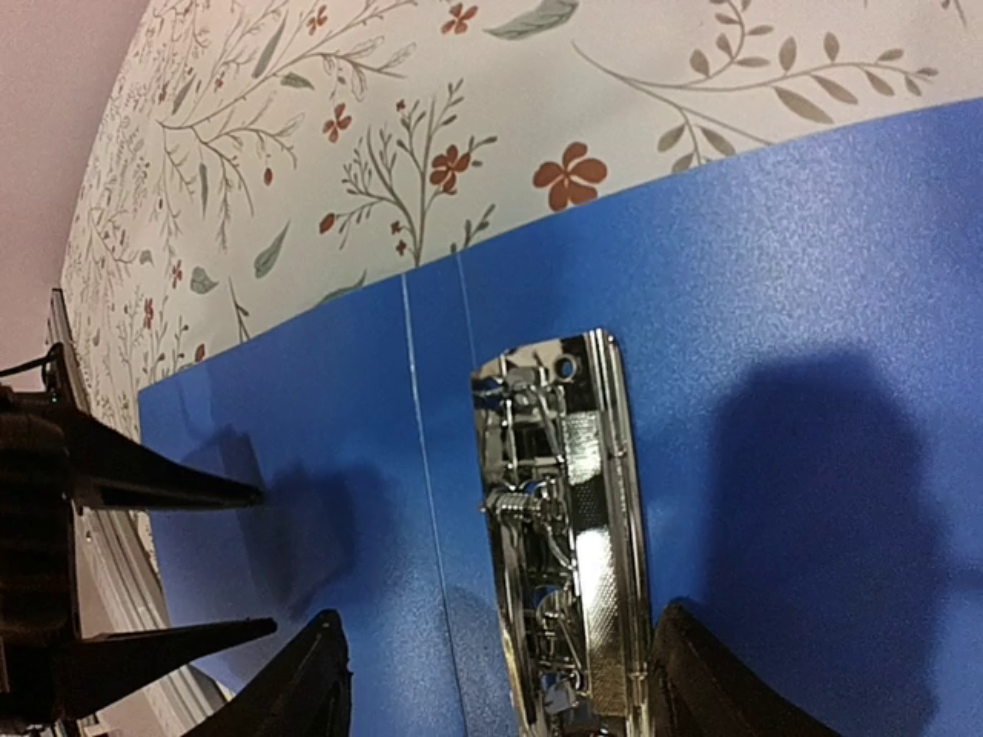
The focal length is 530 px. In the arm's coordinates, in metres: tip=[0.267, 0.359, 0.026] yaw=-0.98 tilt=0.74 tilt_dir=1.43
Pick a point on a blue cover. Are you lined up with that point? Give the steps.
Blue cover: at (787, 292)
Where the gripper would land if it went straight down: (532, 613)
Gap right in the image ≈ 0.050 m
Gap up in the image ≈ 0.064 m
Image right, in the arm's axes = (cos(yaw), sin(yaw)) = (cos(-0.98), sin(-0.98)) = (0.557, -0.830)
Image up, in the arm's axes = (-sin(yaw), cos(yaw)) = (0.830, 0.557)
Move = gap right × image right + gap up × image up = 0.050 × (0.557, -0.830) + 0.064 × (0.830, 0.557) = (0.081, -0.006) m
New position = tip + move = (0.267, 0.359) + (0.081, -0.006) = (0.348, 0.353) m
Distance to move = √(0.081² + (-0.006)²) = 0.081 m
Lined up (within 0.02 m)? 0.081 ≥ 0.02, so no
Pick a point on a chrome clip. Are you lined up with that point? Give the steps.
Chrome clip: at (561, 507)
Where the gripper would land if it went straight down: (532, 613)
Gap right in the image ≈ 0.006 m
Gap up in the image ≈ 0.024 m
Image right, in the arm's axes = (cos(yaw), sin(yaw)) = (cos(-0.98), sin(-0.98)) = (0.557, -0.830)
Image up, in the arm's axes = (-sin(yaw), cos(yaw)) = (0.830, 0.557)
Move = gap right × image right + gap up × image up = 0.006 × (0.557, -0.830) + 0.024 × (0.830, 0.557) = (0.023, 0.008) m
New position = tip + move = (0.267, 0.359) + (0.023, 0.008) = (0.290, 0.367) m
Distance to move = √(0.023² + 0.008²) = 0.024 m
Lined up (within 0.02 m)? 0.024 ≥ 0.02, so no
